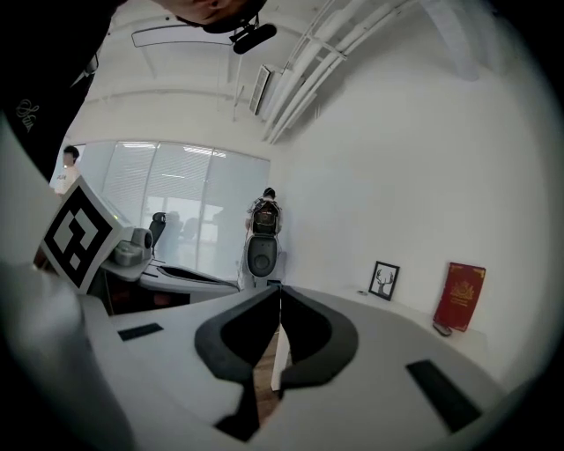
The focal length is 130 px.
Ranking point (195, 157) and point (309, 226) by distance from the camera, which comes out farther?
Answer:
Point (195, 157)
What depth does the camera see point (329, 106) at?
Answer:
1.31 m
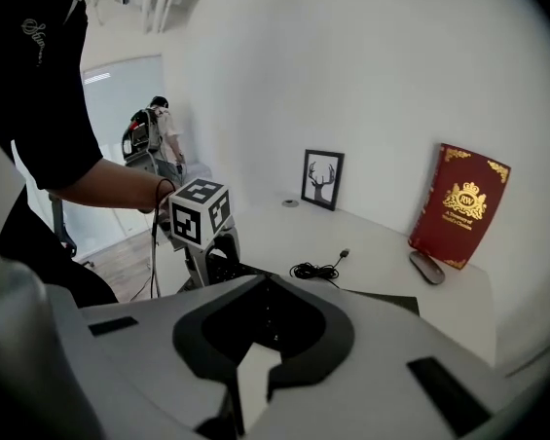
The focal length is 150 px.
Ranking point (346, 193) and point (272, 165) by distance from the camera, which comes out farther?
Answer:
Point (272, 165)
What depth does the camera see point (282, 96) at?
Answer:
0.48 m
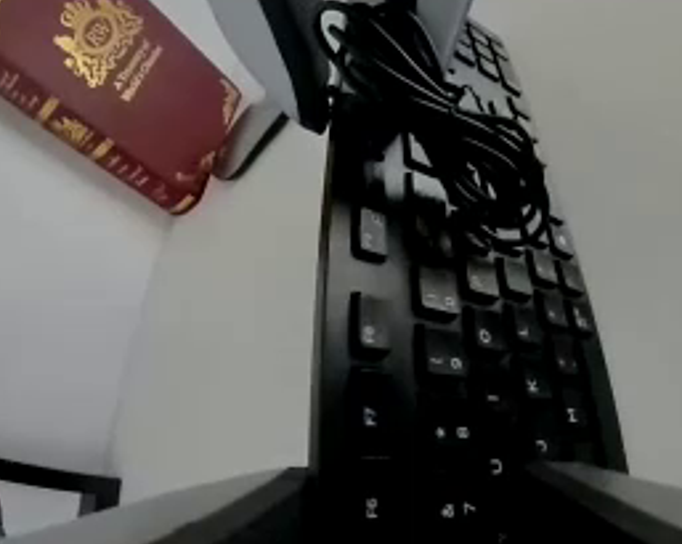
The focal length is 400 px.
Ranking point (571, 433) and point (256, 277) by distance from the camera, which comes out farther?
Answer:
Point (256, 277)
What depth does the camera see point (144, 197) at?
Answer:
0.41 m
